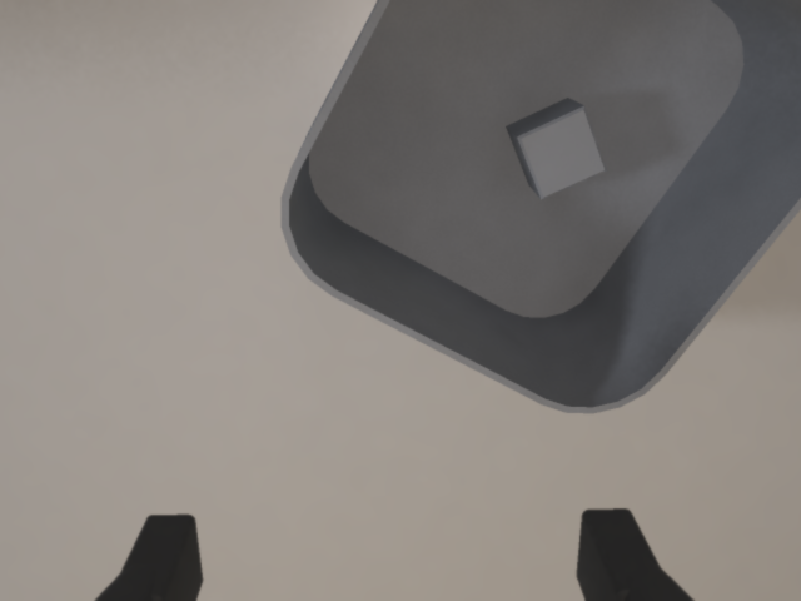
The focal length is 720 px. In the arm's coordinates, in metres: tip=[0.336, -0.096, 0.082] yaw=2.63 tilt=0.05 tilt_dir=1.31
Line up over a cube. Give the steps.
Cube: pixel (557, 148)
Where the gripper would land: (380, 284)
Offset right in the picture ≈ 0.053 m
Offset up in the picture ≈ 0.051 m
Picture right, in the arm's axes = (cos(yaw), sin(yaw)) = (cos(2.63), sin(2.63)) = (-0.872, 0.490)
Picture up, in the arm's axes = (-sin(yaw), cos(yaw)) = (-0.490, -0.872)
Move = offset right × picture right + offset up × picture up = 0.053 × (-0.872, 0.490) + 0.051 × (-0.490, -0.872) = (-0.071, -0.019) m
Target = tip + move = (0.336, -0.096) + (-0.071, -0.019) = (0.265, -0.115) m
Distance to move = √((-0.071)² + (-0.019)²) = 0.073 m
Lined up to begin with (within 0.02 m)? 0.073 ≥ 0.02, so no
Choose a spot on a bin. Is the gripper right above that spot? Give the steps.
Bin: pixel (607, 247)
Where the gripper would land: (380, 284)
Offset right in the picture ≈ 0.077 m
Offset up in the picture ≈ 0.014 m
Picture right, in the arm's axes = (cos(yaw), sin(yaw)) = (cos(2.63), sin(2.63)) = (-0.872, 0.490)
Picture up, in the arm's axes = (-sin(yaw), cos(yaw)) = (-0.490, -0.872)
Move = offset right × picture right + offset up × picture up = 0.077 × (-0.872, 0.490) + 0.014 × (-0.490, -0.872) = (-0.074, 0.026) m
Target = tip + move = (0.336, -0.096) + (-0.074, 0.026) = (0.262, -0.070) m
Distance to move = √((-0.074)² + 0.026²) = 0.078 m
Lined up (within 0.02 m)? 0.078 ≥ 0.02, so no
